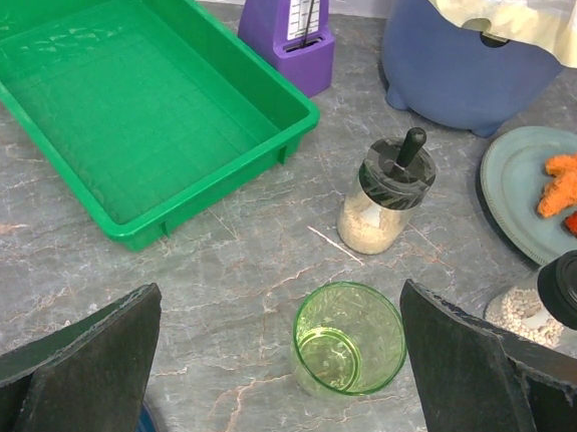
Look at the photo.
Vertical direction of the bottle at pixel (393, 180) from the green tray at pixel (160, 115) in the frame: down
To place the bottle at the teal plate at pixel (515, 177), the robot would have to move it horizontally to the right in the image.
In the image, the bottle is, relative to the green tray at pixel (160, 115), on the right.
